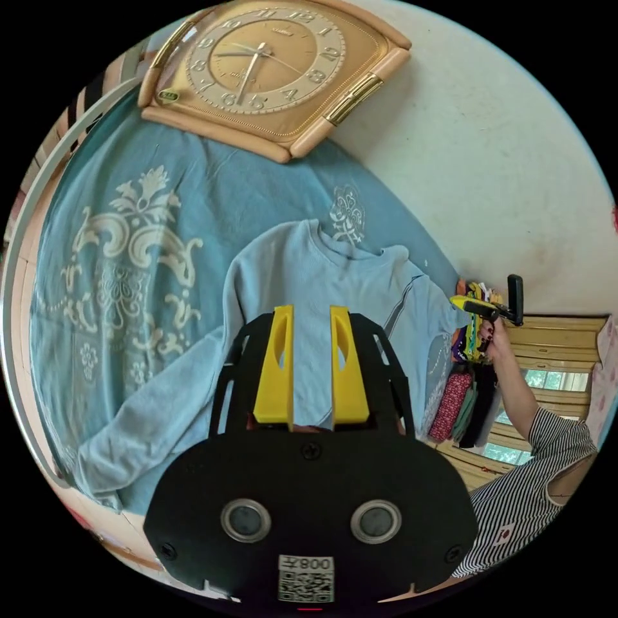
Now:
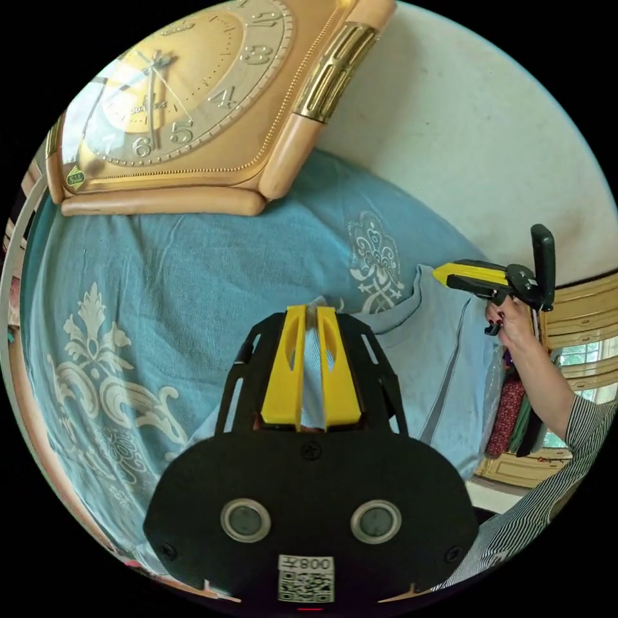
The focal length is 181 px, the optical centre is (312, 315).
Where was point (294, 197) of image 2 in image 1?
[306, 161]
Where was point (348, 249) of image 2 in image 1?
[331, 200]
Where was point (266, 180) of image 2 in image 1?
[295, 146]
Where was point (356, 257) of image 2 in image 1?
[335, 206]
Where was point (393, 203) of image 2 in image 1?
[370, 186]
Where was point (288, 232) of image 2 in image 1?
[298, 179]
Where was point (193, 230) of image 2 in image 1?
[243, 158]
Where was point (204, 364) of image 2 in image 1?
[228, 229]
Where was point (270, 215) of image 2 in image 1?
[289, 166]
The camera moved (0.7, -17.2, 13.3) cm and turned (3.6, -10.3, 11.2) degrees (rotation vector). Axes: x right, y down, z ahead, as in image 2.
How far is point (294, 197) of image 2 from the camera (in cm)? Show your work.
Same point in image 1: (306, 161)
Lens distortion: too large to triangulate
Depth by eye ≈ 25.5 cm
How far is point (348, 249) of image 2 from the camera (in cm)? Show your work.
Same point in image 1: (331, 200)
Lens distortion: too large to triangulate
Depth by eye ≈ 28.6 cm
